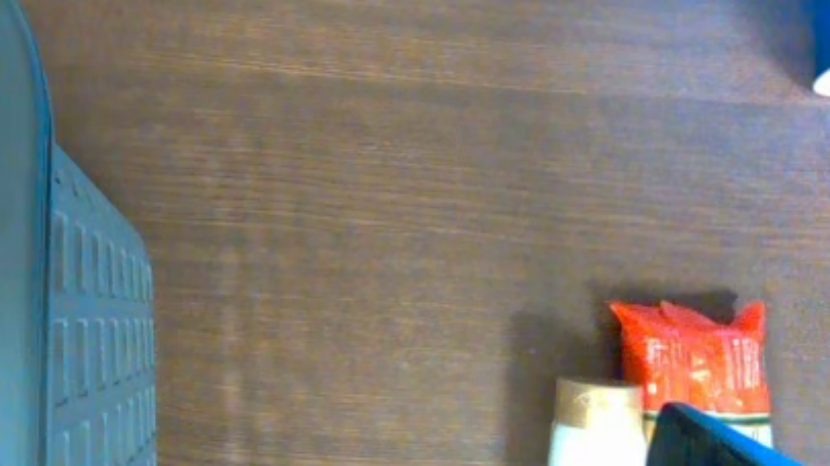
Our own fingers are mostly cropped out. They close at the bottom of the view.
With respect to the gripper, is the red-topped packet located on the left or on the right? right
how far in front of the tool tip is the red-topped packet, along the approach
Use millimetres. 233
